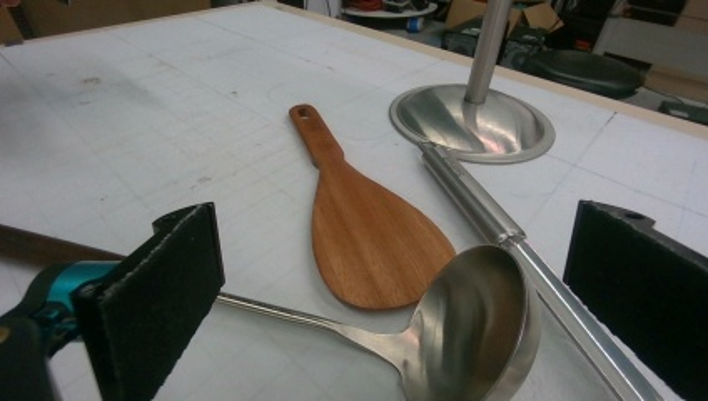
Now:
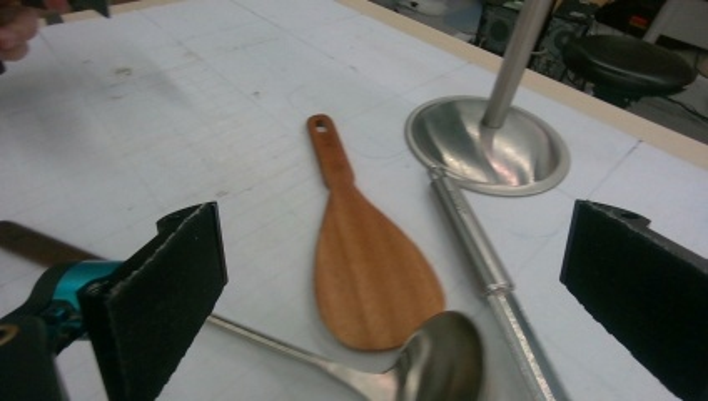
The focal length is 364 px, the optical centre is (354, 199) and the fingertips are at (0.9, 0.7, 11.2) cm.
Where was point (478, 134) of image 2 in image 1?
[461, 115]
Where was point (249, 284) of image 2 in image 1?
[242, 260]
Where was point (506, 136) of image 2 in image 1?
[489, 114]
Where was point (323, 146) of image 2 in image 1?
[308, 130]
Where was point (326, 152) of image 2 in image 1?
[312, 135]
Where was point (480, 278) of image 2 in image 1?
[488, 231]
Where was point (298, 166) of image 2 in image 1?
[284, 150]
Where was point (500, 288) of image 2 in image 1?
[511, 236]
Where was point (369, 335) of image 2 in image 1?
[381, 294]
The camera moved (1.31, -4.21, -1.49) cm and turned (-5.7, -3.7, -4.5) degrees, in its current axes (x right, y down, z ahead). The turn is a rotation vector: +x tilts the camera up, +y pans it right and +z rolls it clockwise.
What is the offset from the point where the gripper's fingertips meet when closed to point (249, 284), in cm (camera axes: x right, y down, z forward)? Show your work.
Match in image 1: (242, 260)
Lens distortion: small
Without the rotation = (242, 260) rotated by (5.7, 3.7, 4.5) degrees = (265, 215)
Parallax in y = 215 − 284 = -69 px
Pixels from centre = 215 − 199 = 16 px
Depth = (focal length × move down − pixels from centre × move ahead) / parallax = (364 × (-4.21) − 16 × (-1.49)) / (-69) = (-1532.44 − (-23.84)) / (-69) = -1508.6 / (-69) = 21.9 cm
Right of the camera = (x − centre x) × depth / focal length = (249 − 354) × 21.9 / 364 = -6.3 cm
Down from the camera = (y − centre y) × depth / focal length = (284 − 199) × 21.9 / 364 = 5.1 cm
From the fingertips = (right, down, depth) − fingertips = (-6.3, 5.1, 21.9) − (0.9, 0.7, 11.2) = (-7.2, 4.4, 10.7) cm
Between the fingers? no
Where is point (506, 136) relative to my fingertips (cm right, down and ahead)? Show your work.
Match in image 1: (489, 114)
Lens distortion: small
Without the rotation = (489, 114) rotated by (5.7, 3.7, 4.5) degrees = (529, 84)
Parallax in y = 84 − 136 = -52 px
Pixels from centre = 84 − 199 = -115 px
Depth = (focal length × move down − pixels from centre × move ahead) / parallax = (364 × (-4.21) − (-115) × (-1.49)) / (-52) = (-1532.44 − 171.35) / (-52) = -1703.79 / (-52) = 32.8 cm
Right of the camera ≈ 13.8 cm
Down from the camera ≈ -5.8 cm
From the fingertips = (right, down, depth) − fingertips = (13.8, -5.8, 32.8) − (0.9, 0.7, 11.2) = (12.9, -6.5, 21.6) cm
Between the fingers? no
